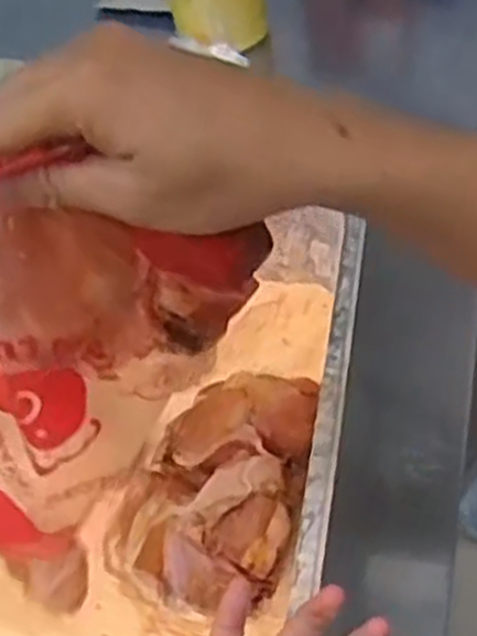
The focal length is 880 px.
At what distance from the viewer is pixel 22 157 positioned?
12.75 inches

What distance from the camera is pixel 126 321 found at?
38.6 centimetres

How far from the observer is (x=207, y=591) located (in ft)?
1.931

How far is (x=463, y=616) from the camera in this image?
1.475m

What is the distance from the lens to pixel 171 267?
1.198 ft

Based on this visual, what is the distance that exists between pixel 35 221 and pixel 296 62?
3.144 ft

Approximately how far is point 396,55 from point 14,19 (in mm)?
562

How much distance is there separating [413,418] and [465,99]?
2.385 feet

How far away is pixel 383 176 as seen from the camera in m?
0.331

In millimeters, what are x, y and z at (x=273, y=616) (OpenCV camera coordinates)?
(25, 202, 591)

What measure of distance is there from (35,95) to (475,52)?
3.297 feet

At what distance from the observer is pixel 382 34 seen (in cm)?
118.4

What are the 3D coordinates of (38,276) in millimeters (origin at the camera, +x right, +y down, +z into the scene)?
(-79, -17, 366)

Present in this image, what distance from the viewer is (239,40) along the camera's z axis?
105.6 centimetres

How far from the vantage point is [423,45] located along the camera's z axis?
1.193 metres

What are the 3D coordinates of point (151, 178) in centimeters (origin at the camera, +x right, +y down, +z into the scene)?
(-3.0, -4.9, 31.8)

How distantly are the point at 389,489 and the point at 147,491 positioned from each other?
0.179 meters
